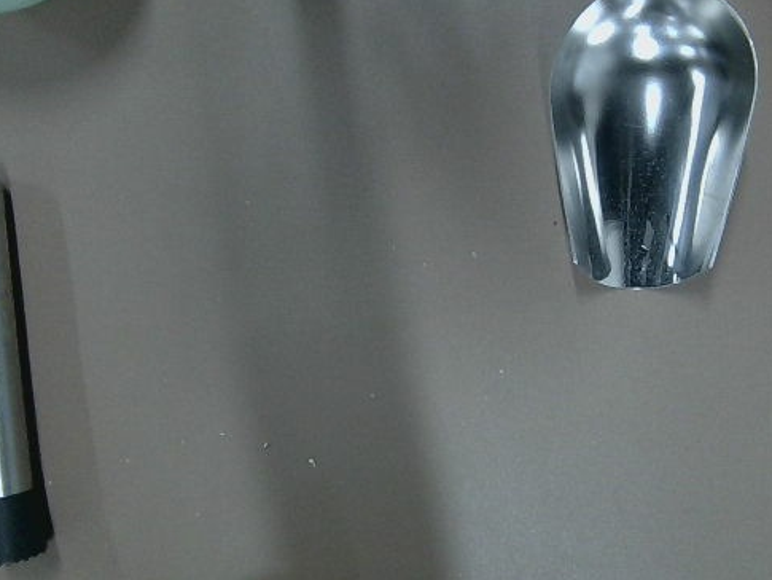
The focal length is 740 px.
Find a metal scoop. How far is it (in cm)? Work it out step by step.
Location: (653, 131)
Opposite edges: (551, 98), (755, 98)
Size in pixels = 755 - 551 = 204 px
Real size ≈ 9.5 cm
Depth = focal length × real size / size in pixels = 740 × 9.5 / 204 = 34.5 cm
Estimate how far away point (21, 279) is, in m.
0.401
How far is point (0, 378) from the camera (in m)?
0.385
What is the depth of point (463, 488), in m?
0.391
